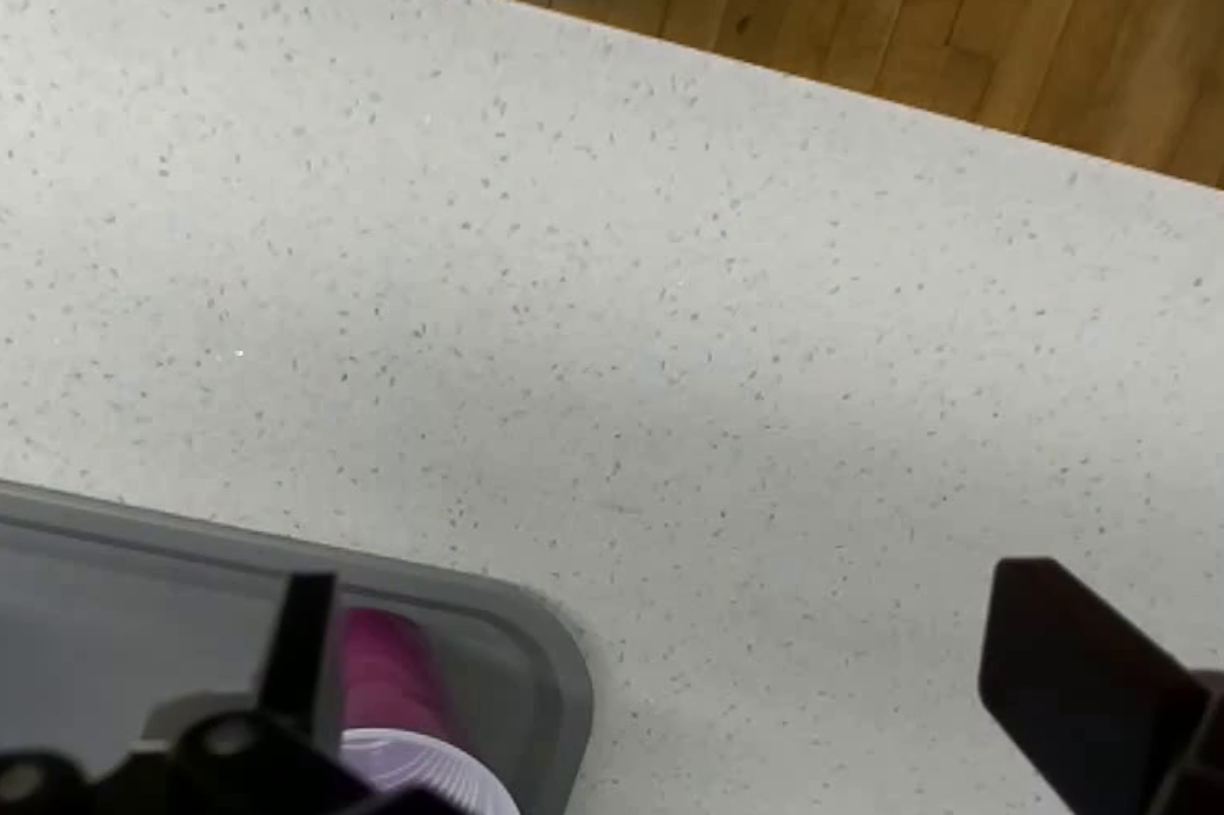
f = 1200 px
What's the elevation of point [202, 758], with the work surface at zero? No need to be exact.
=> It's 12 inches up.
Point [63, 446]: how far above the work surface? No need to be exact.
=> Its height is 0 inches.
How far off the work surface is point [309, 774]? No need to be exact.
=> Its height is 13 inches.
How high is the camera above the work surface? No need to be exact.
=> The camera is at 16 inches.
